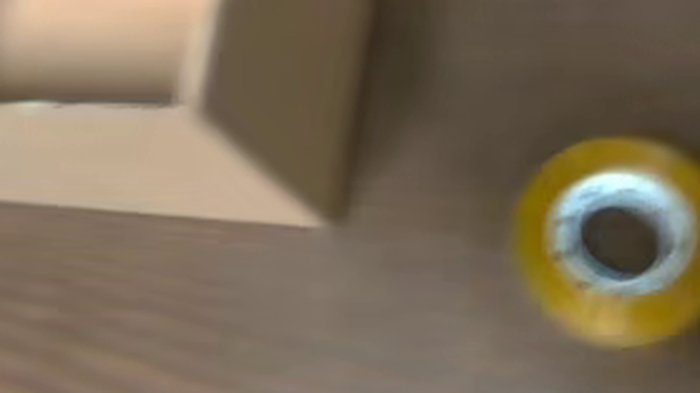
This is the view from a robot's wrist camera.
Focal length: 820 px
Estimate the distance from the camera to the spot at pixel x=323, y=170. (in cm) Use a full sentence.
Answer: From where the picture was taken, the spot at pixel x=323, y=170 is about 25.9 cm away.
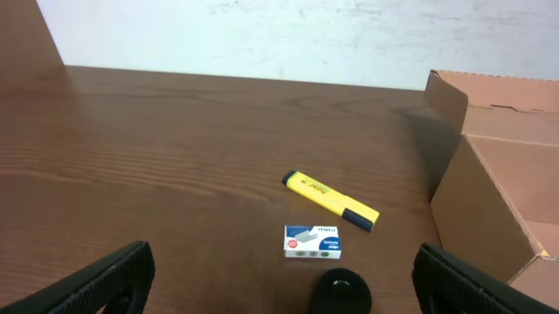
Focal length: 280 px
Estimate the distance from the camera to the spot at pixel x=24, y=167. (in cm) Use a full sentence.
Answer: From where the picture was taken, the spot at pixel x=24, y=167 is about 36.0 cm away.
